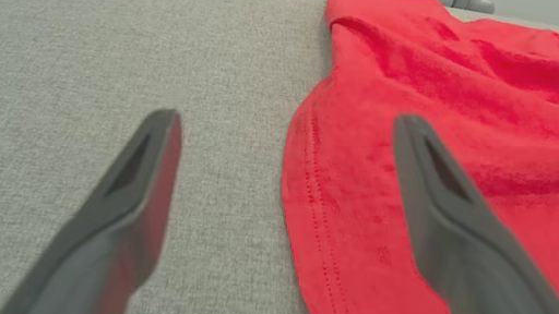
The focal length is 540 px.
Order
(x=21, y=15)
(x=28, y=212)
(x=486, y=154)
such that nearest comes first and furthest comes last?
(x=28, y=212)
(x=486, y=154)
(x=21, y=15)

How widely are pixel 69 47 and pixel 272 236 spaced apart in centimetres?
17.6

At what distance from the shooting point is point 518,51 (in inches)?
13.37

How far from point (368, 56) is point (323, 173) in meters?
0.089

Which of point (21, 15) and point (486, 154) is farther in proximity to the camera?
point (21, 15)

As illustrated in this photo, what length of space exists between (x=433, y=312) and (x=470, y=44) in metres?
0.200

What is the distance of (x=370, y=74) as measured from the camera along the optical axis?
11.16 inches

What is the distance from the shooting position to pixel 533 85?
0.335m

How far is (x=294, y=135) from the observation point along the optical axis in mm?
273

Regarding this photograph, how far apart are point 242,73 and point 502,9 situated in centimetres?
67.3

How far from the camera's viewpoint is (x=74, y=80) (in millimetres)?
288

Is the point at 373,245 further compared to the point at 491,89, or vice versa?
the point at 491,89

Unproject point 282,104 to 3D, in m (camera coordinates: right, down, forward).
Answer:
(0.002, -0.030, 0.298)

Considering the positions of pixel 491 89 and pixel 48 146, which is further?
pixel 491 89

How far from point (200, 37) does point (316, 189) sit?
5.77 inches

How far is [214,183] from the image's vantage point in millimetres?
248

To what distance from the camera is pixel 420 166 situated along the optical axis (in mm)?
91

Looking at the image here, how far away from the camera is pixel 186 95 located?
291mm

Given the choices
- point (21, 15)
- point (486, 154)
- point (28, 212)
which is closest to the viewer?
point (28, 212)

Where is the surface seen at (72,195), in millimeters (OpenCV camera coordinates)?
(-90, 17, 231)

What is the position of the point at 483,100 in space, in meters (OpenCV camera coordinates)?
(0.114, -0.032, 0.296)

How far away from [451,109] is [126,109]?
177mm

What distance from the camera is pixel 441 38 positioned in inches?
14.04
